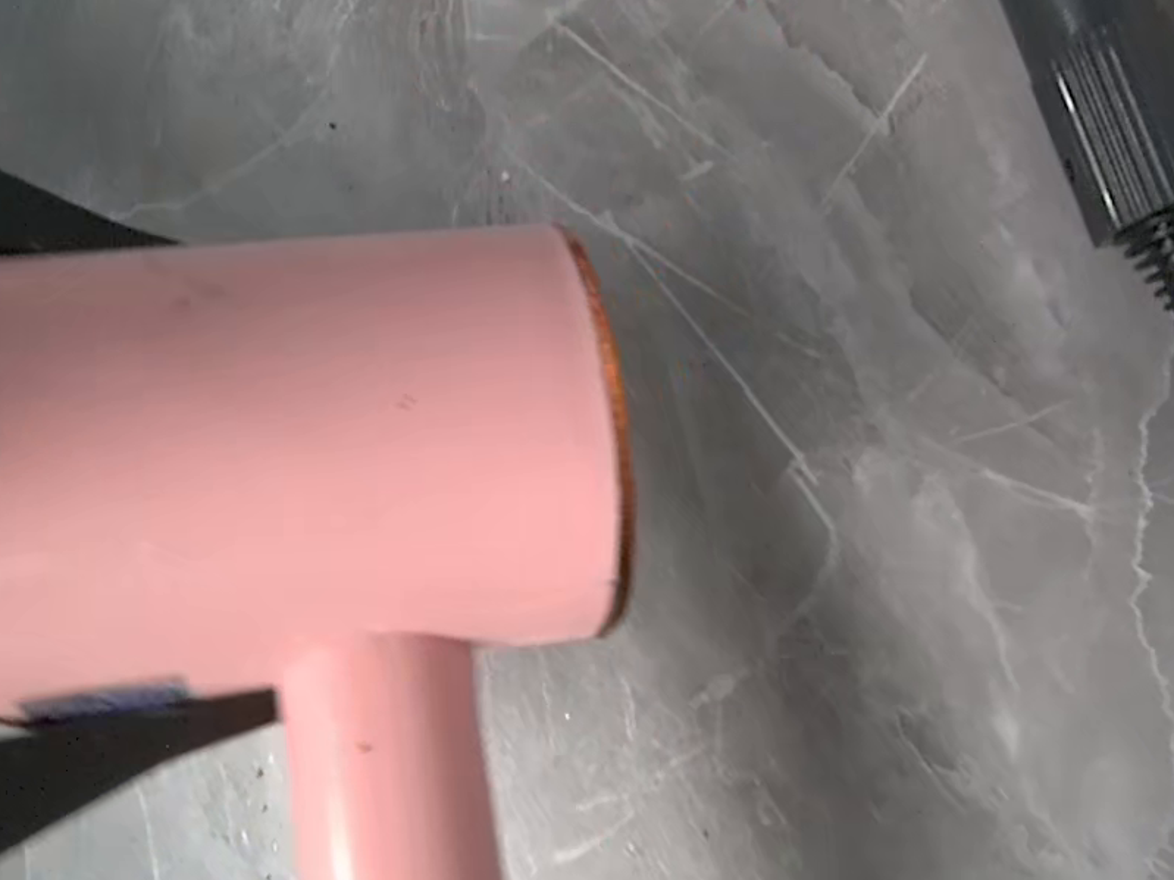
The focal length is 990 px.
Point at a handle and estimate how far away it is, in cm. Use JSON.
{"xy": [394, 826], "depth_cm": 16.3}
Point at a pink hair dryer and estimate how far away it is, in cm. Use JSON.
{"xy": [218, 470], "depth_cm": 15.0}
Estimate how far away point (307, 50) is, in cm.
33.3
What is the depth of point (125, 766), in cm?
16.7
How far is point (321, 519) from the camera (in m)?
0.155
